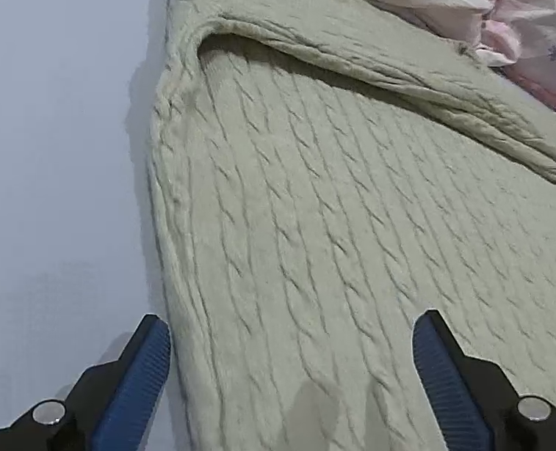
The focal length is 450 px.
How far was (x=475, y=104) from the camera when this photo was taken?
29.9 cm

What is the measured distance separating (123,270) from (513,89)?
0.508m

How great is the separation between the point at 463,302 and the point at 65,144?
0.547ft

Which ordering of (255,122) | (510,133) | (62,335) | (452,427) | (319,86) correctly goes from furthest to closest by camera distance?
1. (510,133)
2. (319,86)
3. (255,122)
4. (62,335)
5. (452,427)

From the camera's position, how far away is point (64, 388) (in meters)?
0.099

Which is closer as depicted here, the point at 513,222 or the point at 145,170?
the point at 145,170

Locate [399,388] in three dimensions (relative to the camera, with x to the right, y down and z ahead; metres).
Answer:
(0.038, 0.053, 0.136)

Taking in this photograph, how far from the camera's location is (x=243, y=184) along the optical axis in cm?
16.0

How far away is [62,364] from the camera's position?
103 millimetres

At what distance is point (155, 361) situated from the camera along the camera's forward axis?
0.103 metres

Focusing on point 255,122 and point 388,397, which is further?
point 255,122

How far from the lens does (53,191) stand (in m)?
0.130

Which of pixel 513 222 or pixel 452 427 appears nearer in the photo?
pixel 452 427

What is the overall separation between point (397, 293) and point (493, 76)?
0.386 metres

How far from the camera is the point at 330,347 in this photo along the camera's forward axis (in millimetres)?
137

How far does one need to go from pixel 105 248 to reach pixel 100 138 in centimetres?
4.5

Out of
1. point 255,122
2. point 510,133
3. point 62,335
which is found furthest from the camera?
point 510,133

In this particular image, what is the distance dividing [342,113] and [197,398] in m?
0.163

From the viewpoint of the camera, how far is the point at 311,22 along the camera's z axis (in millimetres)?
268

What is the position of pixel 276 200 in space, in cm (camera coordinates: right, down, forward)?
(-0.1, -0.9, 16.3)

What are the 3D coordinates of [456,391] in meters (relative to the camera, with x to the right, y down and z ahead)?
(0.037, 0.035, 0.085)

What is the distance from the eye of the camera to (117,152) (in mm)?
151

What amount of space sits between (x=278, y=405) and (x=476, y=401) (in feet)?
0.189
